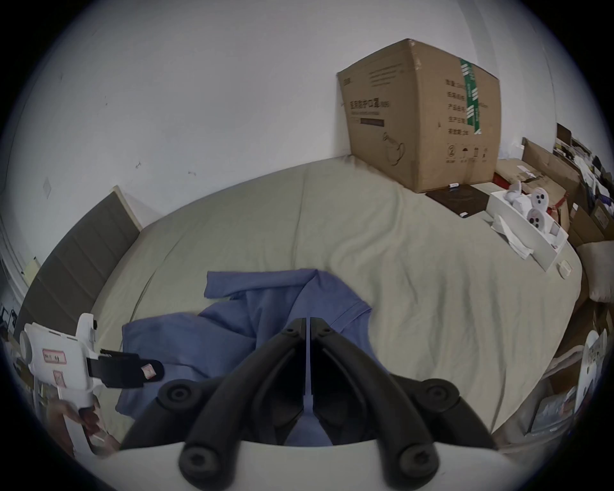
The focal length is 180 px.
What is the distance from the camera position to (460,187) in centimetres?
48.4

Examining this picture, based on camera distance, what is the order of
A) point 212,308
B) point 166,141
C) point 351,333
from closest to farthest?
point 351,333
point 212,308
point 166,141

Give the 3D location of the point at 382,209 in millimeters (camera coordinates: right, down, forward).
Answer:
(206, -100, 461)

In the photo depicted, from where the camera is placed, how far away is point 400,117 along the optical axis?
431 millimetres

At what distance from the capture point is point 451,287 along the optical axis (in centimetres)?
24.9

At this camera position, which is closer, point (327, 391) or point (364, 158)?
point (327, 391)

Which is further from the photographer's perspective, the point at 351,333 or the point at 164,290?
the point at 164,290

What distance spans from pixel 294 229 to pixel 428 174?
0.46 m

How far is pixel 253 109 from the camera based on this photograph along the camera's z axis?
730 mm

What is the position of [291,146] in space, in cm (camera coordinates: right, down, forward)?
(-8.4, -54.3, 89.5)

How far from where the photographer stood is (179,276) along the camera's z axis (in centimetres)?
42.3

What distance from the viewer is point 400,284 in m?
0.28

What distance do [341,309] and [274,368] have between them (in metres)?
0.23

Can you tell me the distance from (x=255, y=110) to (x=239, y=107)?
8.9cm

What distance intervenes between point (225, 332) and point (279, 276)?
0.472 feet

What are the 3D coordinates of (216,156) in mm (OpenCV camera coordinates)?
(-495, -487, 838)

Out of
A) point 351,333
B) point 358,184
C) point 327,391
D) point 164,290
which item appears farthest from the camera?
point 358,184

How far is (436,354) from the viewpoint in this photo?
0.593ft

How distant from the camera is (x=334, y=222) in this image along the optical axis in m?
0.46

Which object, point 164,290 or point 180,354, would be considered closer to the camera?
point 180,354

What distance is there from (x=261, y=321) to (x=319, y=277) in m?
0.13

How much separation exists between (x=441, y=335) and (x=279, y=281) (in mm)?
291

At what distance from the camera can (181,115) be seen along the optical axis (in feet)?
2.10
